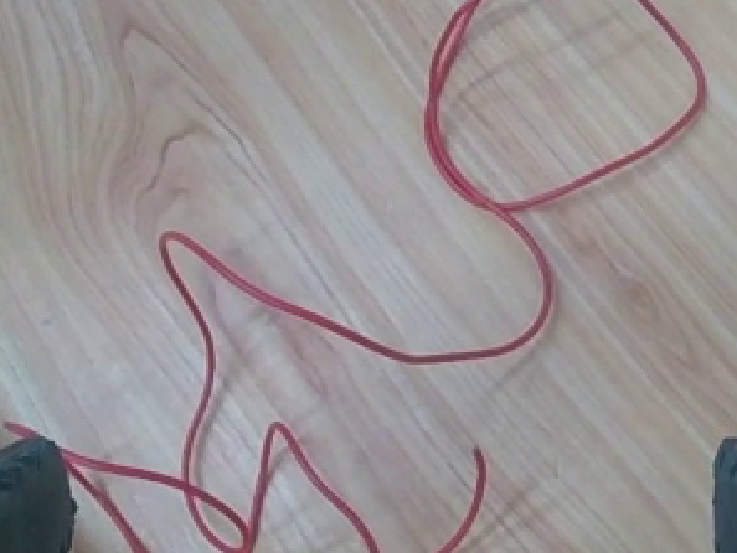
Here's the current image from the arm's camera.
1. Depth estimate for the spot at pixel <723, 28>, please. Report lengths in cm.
27.3 centimeters.
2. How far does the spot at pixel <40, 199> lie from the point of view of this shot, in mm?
310 millimeters.
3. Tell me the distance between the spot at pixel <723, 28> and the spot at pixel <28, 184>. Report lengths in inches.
7.7 inches.
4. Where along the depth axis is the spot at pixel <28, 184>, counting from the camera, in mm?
312 millimeters.
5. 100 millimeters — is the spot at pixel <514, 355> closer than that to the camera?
No.
